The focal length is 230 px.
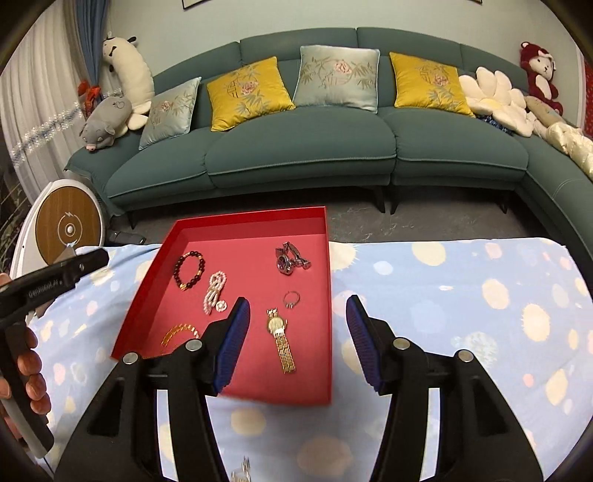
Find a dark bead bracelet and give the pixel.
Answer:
[190, 269]

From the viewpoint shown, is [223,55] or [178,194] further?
[223,55]

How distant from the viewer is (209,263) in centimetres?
32.4

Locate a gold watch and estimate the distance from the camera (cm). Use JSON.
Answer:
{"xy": [281, 339], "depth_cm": 22.2}

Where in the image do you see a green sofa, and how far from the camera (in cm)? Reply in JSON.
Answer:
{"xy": [296, 148], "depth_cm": 72.7}

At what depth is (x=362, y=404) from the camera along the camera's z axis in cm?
16.4

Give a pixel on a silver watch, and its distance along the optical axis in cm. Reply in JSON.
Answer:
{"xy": [291, 258], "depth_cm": 30.8}

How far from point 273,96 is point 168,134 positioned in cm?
61.7

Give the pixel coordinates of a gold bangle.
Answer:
(176, 330)

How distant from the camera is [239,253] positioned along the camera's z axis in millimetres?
331

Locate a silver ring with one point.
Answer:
(291, 298)

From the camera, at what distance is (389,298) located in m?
0.241

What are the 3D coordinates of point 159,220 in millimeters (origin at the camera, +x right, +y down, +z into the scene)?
(-827, -124, 1198)

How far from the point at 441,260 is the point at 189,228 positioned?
0.384m

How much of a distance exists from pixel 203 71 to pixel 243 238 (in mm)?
1391

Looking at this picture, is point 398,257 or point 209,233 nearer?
point 398,257

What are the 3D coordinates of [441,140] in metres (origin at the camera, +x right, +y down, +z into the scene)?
(0.513, -0.356, 0.635)

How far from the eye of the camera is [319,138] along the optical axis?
72.3 cm

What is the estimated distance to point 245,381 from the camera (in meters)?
0.195

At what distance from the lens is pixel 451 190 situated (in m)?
0.993

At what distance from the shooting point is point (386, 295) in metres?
0.245

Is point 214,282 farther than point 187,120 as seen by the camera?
No

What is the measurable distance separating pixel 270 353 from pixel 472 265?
286 millimetres
